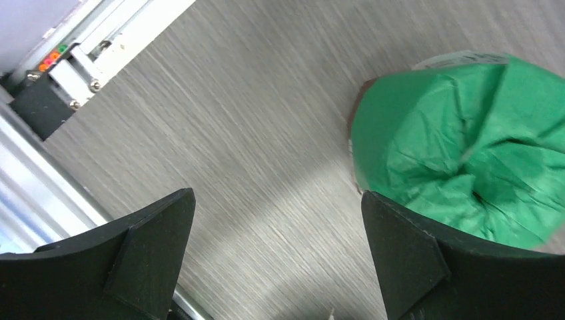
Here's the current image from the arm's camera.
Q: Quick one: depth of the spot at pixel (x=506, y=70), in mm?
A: 135 millimetres
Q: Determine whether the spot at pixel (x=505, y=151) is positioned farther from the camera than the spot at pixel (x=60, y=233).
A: no
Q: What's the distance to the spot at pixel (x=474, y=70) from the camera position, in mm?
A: 140 millimetres
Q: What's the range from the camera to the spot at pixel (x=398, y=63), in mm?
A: 244 millimetres
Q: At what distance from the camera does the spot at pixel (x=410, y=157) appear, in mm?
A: 151 millimetres
